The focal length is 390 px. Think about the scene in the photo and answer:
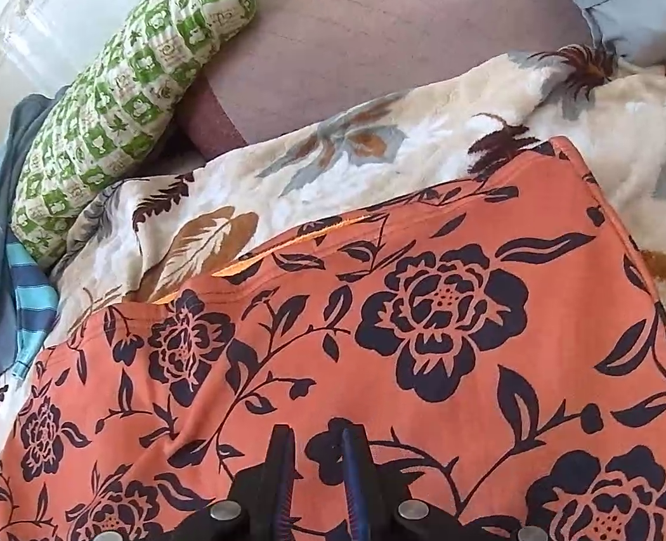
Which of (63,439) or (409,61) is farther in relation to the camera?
(409,61)

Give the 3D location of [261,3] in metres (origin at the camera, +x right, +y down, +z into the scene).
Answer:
(-0.079, -0.327, 0.384)

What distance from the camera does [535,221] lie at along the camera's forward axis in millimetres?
168

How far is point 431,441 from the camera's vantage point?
13.6 cm

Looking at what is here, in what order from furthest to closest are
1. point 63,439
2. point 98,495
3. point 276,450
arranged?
point 63,439 > point 98,495 > point 276,450

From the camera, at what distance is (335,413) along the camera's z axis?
157 mm

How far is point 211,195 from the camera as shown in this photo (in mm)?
416

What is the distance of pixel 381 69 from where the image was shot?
395 millimetres

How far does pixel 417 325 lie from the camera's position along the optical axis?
0.552 ft

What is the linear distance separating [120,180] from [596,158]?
539 millimetres

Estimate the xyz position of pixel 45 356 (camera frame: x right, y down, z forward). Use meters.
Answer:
(-0.269, 0.070, 0.287)

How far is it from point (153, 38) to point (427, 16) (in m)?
0.299

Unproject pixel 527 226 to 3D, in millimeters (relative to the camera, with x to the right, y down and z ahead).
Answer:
(92, -23, 168)

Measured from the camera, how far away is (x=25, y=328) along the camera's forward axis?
1.455 ft

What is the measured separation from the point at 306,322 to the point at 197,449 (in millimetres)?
90

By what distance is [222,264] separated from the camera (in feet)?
1.042

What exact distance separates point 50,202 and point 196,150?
0.758 ft

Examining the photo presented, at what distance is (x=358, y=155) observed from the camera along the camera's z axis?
0.337m

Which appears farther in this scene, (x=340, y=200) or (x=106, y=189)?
(x=106, y=189)

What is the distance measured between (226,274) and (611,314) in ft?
0.744

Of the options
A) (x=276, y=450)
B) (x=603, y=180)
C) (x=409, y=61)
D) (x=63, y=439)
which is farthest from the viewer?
(x=409, y=61)

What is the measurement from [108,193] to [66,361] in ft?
0.912

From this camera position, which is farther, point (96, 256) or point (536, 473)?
point (96, 256)
